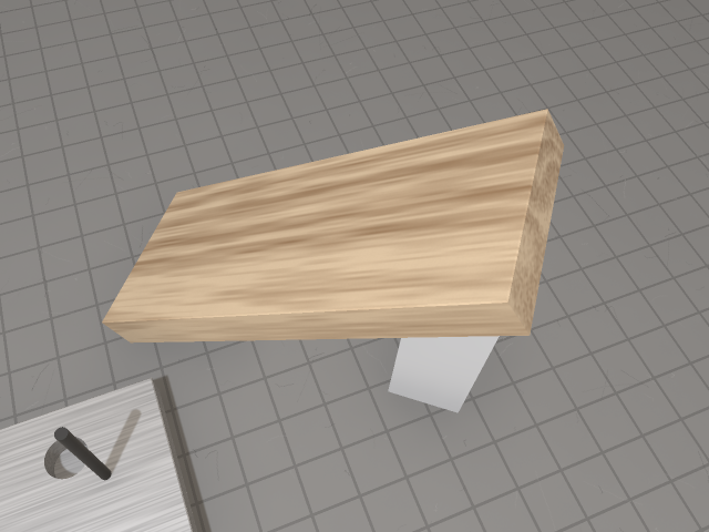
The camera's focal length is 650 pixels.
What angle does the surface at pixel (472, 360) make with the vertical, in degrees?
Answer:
0
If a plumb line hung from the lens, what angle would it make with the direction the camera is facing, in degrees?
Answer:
32
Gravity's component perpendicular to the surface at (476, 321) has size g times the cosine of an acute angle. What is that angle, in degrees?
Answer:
90
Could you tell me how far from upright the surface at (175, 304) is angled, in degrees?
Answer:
55
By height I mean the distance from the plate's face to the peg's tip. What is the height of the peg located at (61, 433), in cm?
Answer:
6
